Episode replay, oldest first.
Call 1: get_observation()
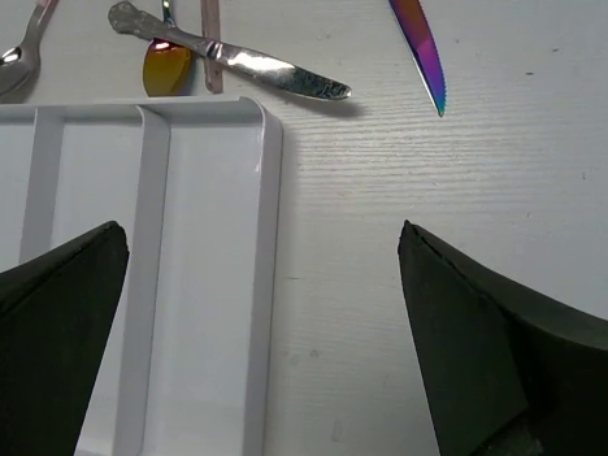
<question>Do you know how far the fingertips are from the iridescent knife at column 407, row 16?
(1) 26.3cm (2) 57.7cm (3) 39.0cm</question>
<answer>1</answer>
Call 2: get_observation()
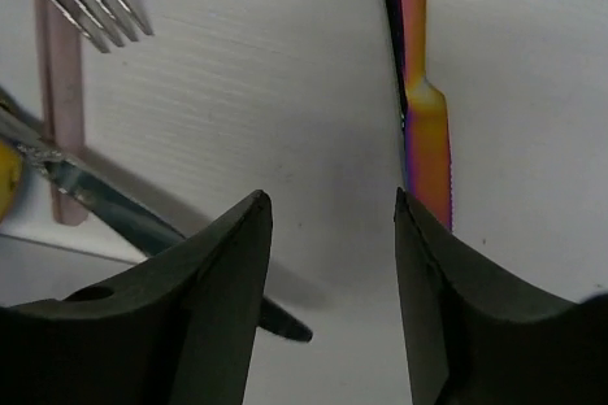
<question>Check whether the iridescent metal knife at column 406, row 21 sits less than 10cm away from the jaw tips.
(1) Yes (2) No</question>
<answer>1</answer>
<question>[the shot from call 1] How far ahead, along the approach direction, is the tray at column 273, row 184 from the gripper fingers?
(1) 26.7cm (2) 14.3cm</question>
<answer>2</answer>
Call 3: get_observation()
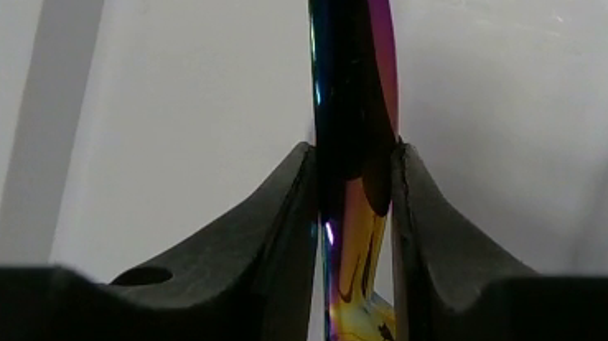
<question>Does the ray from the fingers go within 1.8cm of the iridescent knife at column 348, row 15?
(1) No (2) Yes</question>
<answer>1</answer>
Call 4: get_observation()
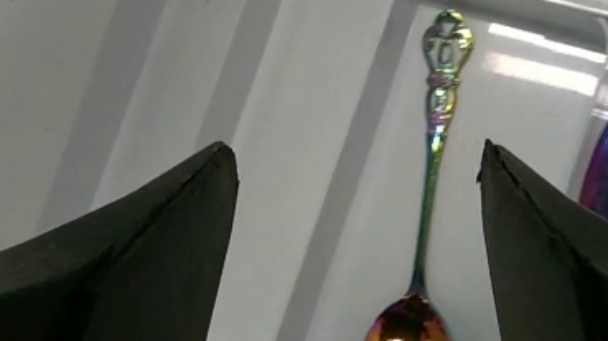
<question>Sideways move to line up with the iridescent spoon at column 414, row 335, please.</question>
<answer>1.9cm to the right</answer>
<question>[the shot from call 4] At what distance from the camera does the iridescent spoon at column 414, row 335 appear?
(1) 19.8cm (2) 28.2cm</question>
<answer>2</answer>
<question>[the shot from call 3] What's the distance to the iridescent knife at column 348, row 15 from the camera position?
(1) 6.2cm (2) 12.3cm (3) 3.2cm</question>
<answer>2</answer>
